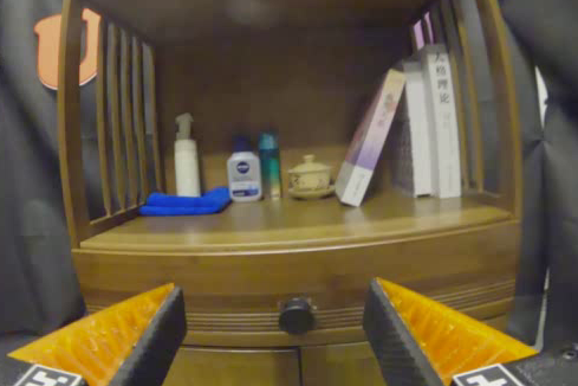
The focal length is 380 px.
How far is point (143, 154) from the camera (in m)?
0.652
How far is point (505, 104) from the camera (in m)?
0.402
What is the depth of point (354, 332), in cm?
37.2
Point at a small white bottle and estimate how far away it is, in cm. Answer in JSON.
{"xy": [246, 186], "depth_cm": 69.9}
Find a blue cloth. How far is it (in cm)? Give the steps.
Location: (161, 206)
Edge pixels: (141, 207), (230, 198)
Size in pixels = sqrt((230 - 141)^2 + (207 - 198)^2) = 89 px
True size ≈ 15.1 cm
Distance from the camera = focal length * true size / size in pixels = 380 * 15.1 / 89 = 64.5 cm
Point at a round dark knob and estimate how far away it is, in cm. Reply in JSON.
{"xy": [298, 319], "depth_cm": 33.9}
